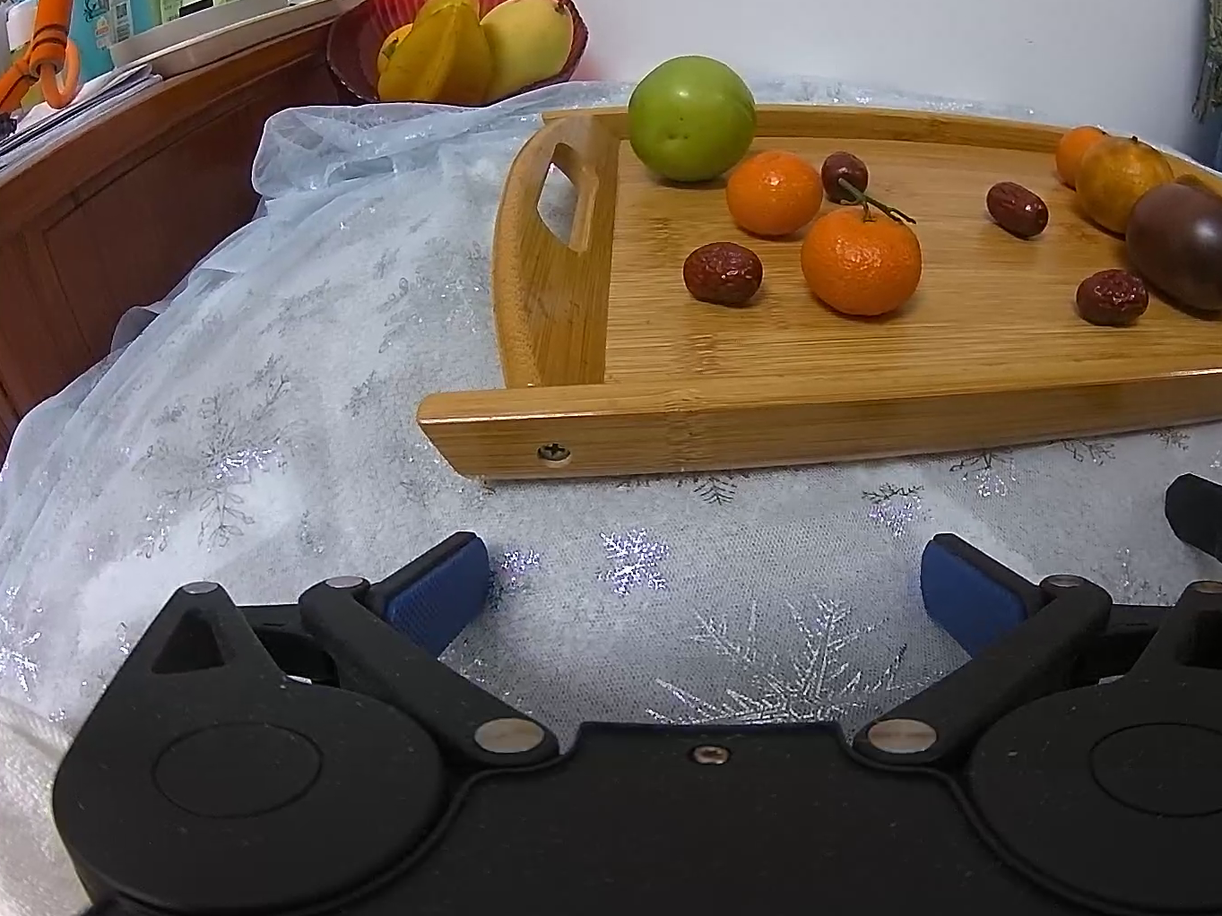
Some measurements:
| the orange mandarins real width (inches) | 1.6 |
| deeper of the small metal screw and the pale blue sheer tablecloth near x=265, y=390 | pale blue sheer tablecloth |
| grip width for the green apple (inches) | 2.2 |
